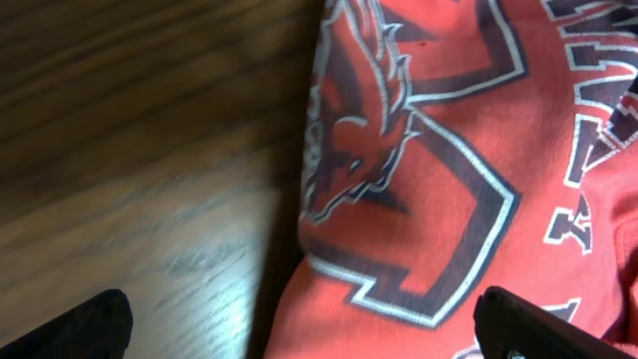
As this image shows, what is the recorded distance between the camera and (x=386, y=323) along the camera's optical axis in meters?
0.126

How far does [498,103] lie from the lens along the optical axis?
121 millimetres

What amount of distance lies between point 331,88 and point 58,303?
4.86 inches

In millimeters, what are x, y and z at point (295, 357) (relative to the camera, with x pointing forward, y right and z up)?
(143, -9, -67)

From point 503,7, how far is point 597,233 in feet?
0.309

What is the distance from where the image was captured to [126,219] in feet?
0.445

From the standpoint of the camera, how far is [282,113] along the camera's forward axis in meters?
0.152

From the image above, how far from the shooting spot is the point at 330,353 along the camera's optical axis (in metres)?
0.138

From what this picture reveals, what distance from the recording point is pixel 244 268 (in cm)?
15.4

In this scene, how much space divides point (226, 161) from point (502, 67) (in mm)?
104

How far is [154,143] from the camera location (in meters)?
0.136

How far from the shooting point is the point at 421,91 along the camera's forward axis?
12.8 centimetres

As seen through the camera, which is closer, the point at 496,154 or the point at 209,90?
the point at 496,154

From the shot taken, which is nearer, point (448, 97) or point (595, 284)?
point (448, 97)

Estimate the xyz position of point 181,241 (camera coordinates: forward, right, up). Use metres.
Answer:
(0.143, -0.053, -0.024)

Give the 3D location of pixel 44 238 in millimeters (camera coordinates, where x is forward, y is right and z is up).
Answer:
(127, -95, -20)

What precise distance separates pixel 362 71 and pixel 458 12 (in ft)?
0.153

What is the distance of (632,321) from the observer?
0.593 feet

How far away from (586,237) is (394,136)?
80 millimetres
